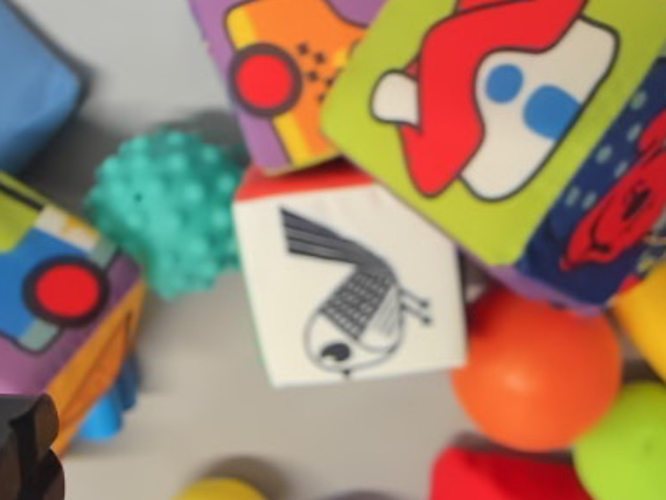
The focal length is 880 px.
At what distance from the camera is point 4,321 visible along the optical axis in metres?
0.308

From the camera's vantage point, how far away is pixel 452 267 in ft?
1.054

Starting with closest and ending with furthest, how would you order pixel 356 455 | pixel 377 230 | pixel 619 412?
pixel 377 230 → pixel 619 412 → pixel 356 455

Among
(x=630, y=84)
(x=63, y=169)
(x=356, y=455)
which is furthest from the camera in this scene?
(x=356, y=455)

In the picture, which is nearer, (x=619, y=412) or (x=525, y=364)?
(x=525, y=364)

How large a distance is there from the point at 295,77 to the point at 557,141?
11.7 centimetres

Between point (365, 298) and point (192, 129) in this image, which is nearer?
point (365, 298)

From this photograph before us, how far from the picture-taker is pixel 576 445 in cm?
39.2

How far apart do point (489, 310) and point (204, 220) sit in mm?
118

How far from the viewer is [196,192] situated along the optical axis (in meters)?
0.346

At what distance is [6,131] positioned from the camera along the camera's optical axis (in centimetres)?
36.8

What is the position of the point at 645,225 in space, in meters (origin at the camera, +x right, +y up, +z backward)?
(0.090, 0.007, -0.247)

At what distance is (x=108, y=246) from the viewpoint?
1.098 ft

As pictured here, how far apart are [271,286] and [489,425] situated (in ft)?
0.367

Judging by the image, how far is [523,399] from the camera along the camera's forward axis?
349mm

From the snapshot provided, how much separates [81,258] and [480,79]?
0.173 metres

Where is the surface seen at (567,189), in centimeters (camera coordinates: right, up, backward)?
(5.5, 1.4, -20.4)

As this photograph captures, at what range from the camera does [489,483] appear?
410 mm

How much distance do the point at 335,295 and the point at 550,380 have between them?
93 mm

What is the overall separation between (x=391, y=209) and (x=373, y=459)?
0.579 feet

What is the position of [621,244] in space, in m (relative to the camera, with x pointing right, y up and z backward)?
(0.082, 0.001, -0.244)

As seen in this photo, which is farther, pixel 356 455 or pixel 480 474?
pixel 356 455

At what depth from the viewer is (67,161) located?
0.402 m
